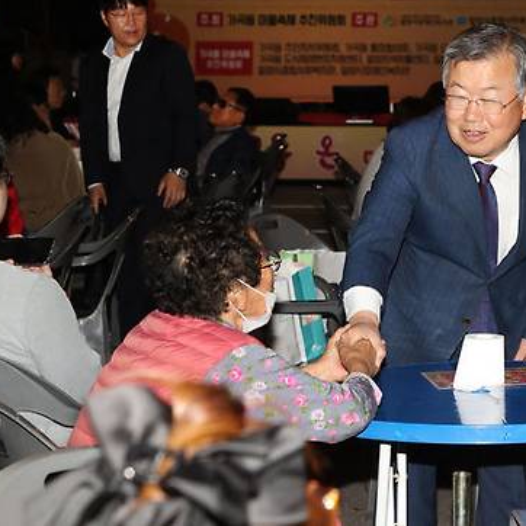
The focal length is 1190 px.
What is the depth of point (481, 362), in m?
2.700
